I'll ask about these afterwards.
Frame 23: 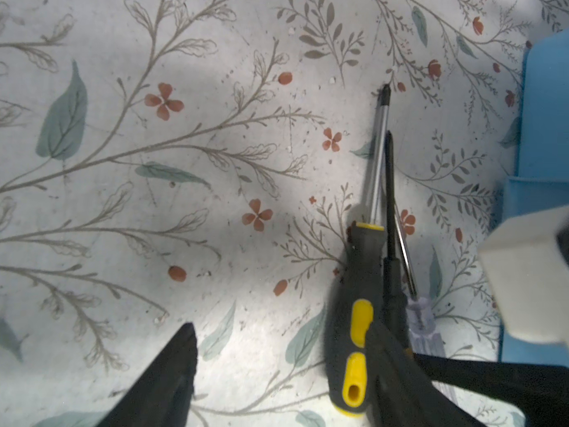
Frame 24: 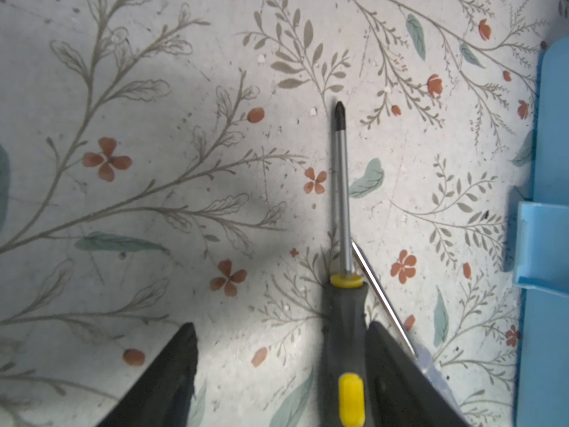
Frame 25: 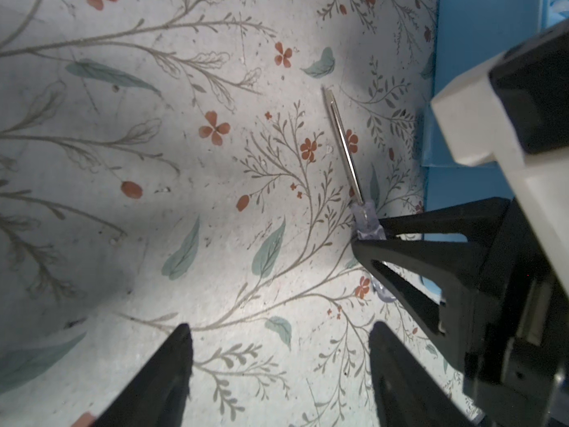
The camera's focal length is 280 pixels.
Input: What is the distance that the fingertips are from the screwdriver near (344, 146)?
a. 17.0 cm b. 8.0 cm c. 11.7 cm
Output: c
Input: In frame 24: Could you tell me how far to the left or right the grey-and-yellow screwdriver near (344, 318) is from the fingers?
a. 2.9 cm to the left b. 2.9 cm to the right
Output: b
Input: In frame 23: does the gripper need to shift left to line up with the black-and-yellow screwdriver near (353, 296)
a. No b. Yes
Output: a
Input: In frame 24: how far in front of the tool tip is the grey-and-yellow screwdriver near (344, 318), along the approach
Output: 2.0 cm.
